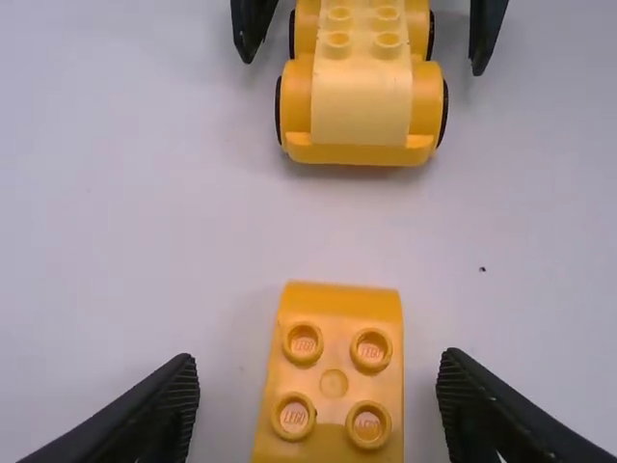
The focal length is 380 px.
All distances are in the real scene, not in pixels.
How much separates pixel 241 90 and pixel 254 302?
0.348ft

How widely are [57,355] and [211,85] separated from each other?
0.129 metres

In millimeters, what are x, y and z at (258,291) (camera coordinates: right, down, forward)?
(-18, 18, 120)

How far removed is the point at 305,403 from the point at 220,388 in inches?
1.41

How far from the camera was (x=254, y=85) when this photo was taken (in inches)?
6.93

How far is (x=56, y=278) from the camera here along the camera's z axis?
0.409ft

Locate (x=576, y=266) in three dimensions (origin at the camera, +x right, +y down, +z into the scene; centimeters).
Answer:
(8.5, 1.0, 12.1)

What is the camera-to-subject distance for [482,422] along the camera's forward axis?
0.232ft

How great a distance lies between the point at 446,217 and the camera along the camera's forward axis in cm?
13.3

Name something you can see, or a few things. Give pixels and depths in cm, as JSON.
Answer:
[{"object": "studded block", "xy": [335, 387], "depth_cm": 8.3}]

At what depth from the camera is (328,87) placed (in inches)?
4.73

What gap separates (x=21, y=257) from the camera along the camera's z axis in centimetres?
13.0

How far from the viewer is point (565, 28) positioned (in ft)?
0.633

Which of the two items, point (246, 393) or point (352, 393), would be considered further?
point (246, 393)

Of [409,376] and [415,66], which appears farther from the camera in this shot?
[415,66]

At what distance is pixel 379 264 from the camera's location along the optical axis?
12.4 centimetres

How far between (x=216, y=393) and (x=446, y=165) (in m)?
0.114

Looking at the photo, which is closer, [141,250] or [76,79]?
[141,250]
